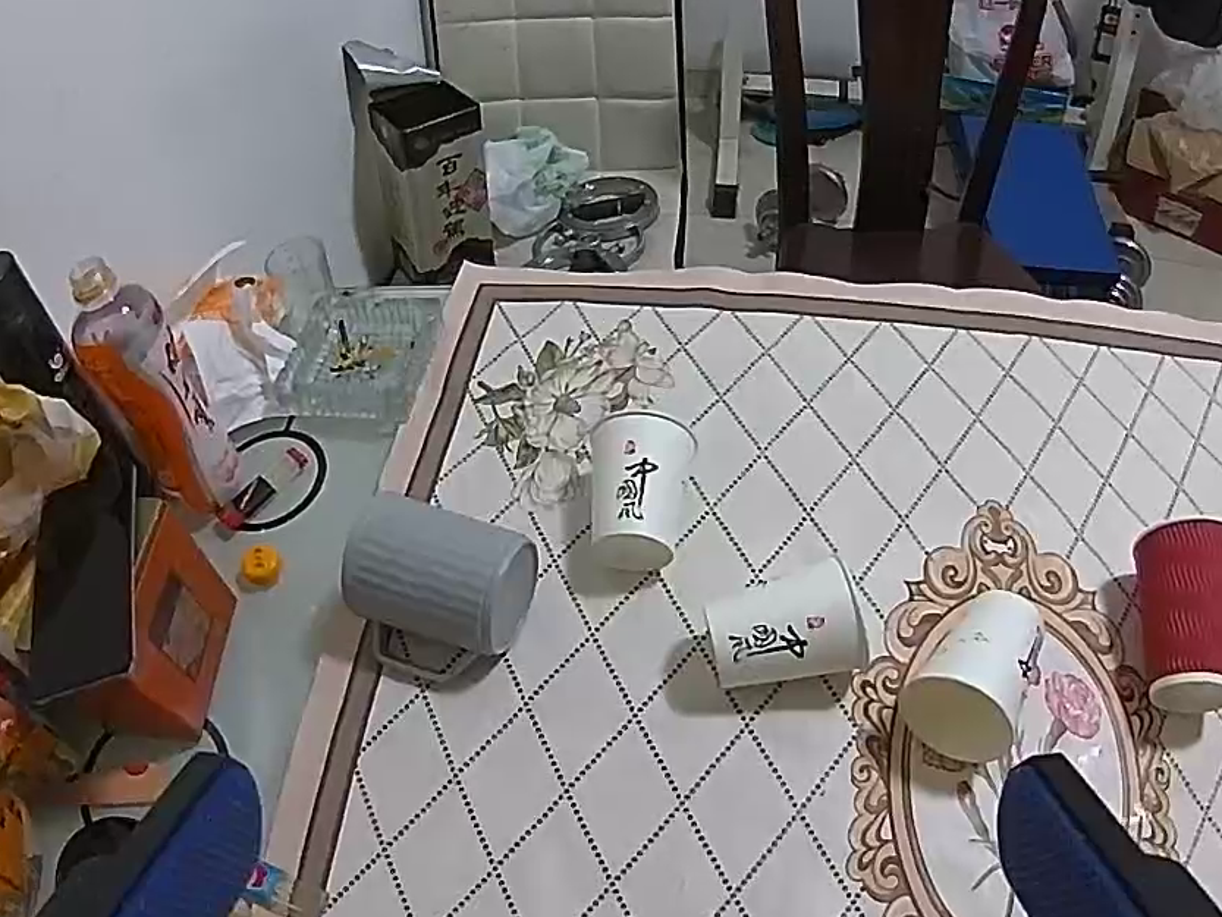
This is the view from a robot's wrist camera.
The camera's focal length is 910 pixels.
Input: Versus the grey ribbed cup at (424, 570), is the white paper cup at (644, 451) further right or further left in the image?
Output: right
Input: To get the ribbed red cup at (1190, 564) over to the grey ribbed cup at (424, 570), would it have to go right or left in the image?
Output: left
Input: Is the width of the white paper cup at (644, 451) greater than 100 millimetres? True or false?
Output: false
